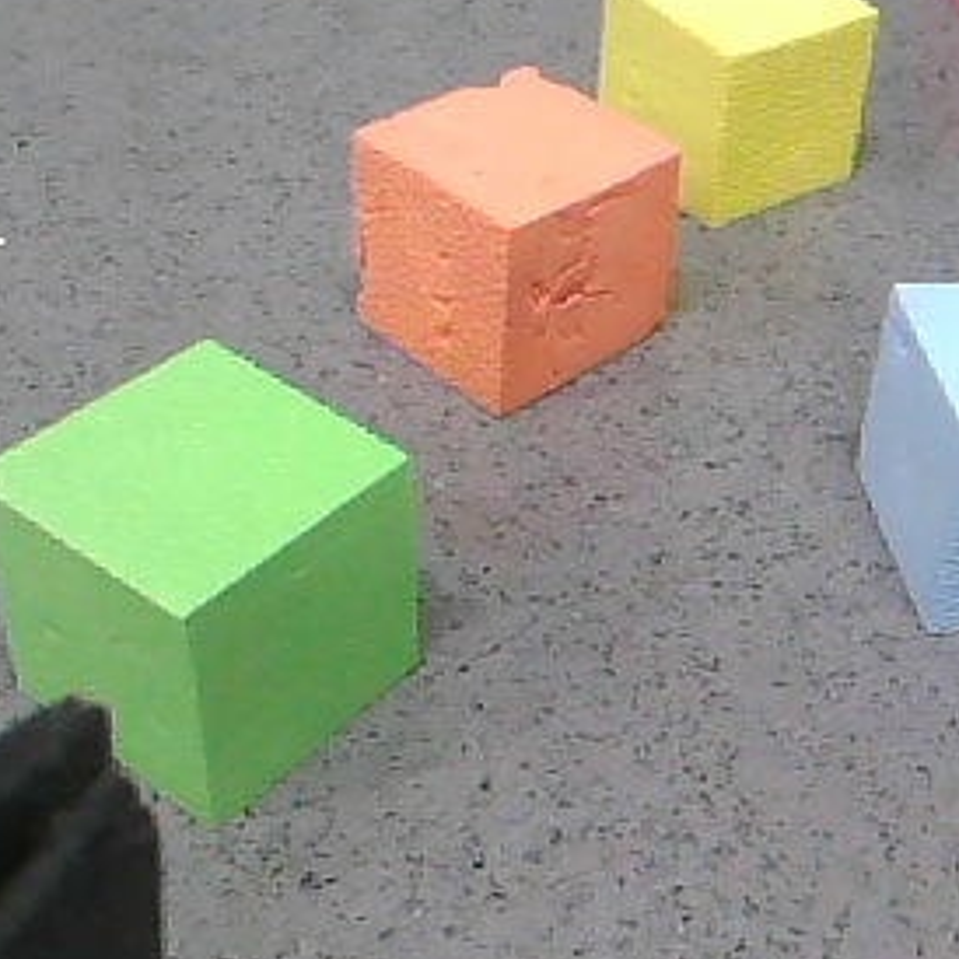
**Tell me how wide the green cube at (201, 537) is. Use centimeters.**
About 9.1 cm.

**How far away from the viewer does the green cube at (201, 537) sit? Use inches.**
About 12.8 in.

